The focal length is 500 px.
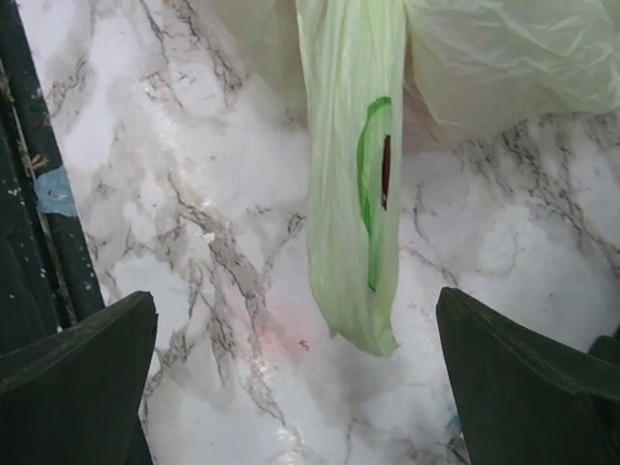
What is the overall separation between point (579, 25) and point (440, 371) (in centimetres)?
18.4

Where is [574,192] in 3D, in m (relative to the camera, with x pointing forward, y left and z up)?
(0.272, -0.147, 0.022)

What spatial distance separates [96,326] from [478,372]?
0.293ft

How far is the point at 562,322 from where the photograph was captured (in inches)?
10.64

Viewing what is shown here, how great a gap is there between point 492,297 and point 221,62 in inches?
8.12

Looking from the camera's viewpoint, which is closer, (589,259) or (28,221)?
(589,259)

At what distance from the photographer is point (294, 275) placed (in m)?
0.284

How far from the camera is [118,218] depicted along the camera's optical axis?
0.294m

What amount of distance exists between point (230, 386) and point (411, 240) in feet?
0.439

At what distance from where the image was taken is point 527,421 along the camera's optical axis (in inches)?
3.47

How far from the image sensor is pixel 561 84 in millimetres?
191

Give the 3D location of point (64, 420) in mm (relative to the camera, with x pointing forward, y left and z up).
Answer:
(93, 46, -36)

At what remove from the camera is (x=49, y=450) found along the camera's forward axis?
8.8cm

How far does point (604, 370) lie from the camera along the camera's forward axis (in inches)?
3.23

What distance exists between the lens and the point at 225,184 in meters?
0.289

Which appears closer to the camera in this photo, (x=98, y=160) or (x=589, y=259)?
(x=589, y=259)

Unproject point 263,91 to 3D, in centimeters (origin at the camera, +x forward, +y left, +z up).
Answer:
(28.8, 2.7, 8.2)

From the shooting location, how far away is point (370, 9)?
0.154m

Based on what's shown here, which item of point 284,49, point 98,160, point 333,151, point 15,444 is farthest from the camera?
point 98,160

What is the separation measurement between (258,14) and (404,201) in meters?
0.126

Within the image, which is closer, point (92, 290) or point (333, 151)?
point (333, 151)

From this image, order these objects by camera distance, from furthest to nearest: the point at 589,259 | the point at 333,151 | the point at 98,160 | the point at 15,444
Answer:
the point at 98,160 → the point at 589,259 → the point at 333,151 → the point at 15,444

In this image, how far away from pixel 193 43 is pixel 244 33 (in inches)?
3.02
